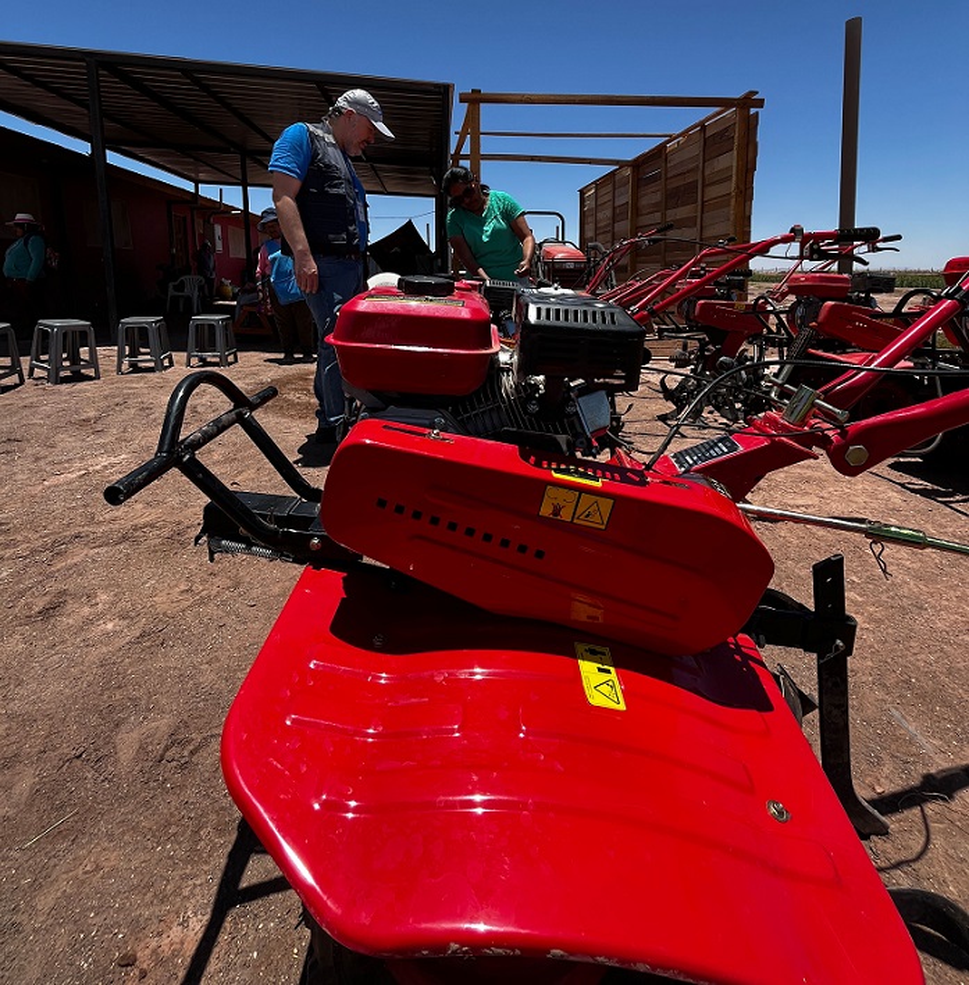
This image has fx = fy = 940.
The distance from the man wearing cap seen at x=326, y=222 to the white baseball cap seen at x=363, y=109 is 0.5 meters.
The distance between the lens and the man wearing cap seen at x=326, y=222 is 4.4 meters.
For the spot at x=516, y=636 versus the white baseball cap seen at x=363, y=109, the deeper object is the white baseball cap seen at x=363, y=109.
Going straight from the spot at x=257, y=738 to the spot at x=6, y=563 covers 2.1 meters.
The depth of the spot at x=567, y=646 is 2.3 meters.
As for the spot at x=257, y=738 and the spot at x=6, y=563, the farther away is the spot at x=6, y=563.
